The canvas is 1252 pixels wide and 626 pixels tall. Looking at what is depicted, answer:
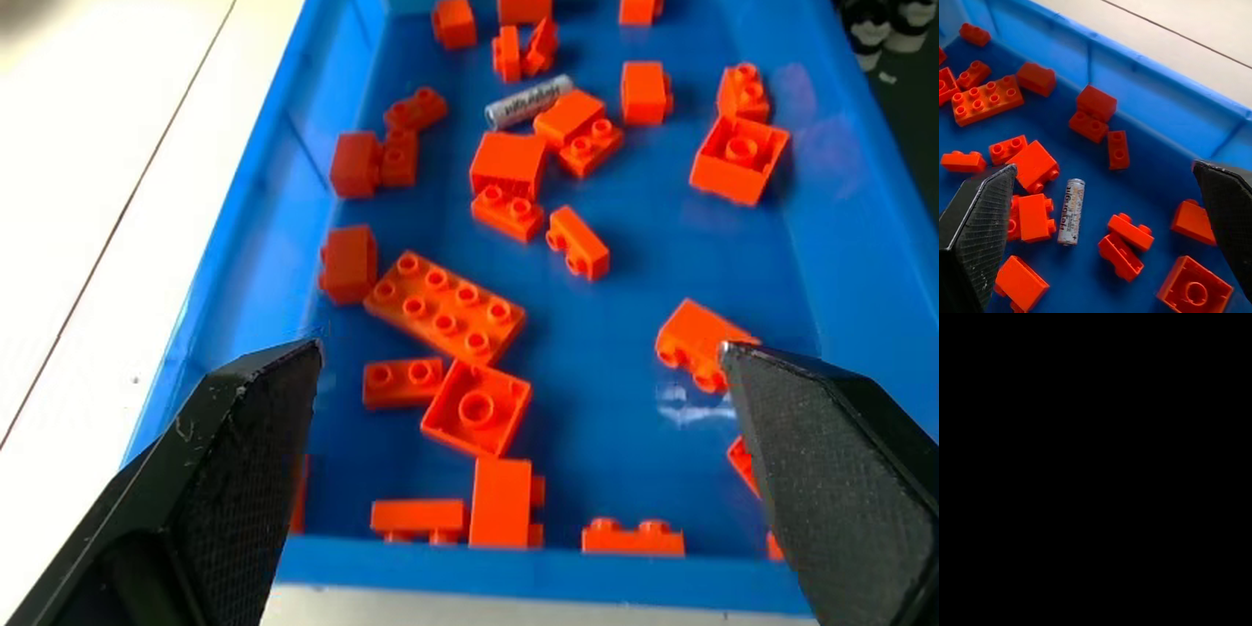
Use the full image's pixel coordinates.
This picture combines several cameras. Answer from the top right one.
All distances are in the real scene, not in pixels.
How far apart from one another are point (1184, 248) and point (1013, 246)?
11.5 centimetres

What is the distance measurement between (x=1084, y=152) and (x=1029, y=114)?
6.2 centimetres

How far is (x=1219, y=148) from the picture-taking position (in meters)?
0.181

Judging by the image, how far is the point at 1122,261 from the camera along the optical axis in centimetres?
15.7

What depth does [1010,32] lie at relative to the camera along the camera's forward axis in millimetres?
234

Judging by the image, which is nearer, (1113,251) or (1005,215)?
(1005,215)

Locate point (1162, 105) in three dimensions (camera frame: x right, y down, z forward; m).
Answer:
(0.047, -0.037, 0.186)

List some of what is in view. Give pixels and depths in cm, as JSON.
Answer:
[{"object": "batteries", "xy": [1071, 211], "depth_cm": 17.3}]

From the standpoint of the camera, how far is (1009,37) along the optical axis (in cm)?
24.2

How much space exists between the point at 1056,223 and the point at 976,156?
8.1cm

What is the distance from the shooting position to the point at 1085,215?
18.3cm

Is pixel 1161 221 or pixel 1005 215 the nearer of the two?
pixel 1005 215

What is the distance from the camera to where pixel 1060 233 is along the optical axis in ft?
0.557

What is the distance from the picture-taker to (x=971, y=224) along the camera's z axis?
2.46 inches

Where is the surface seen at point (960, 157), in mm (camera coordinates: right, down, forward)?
(-104, 1, 193)

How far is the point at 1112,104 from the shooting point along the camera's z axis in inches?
8.22

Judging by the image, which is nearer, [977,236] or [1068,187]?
[977,236]
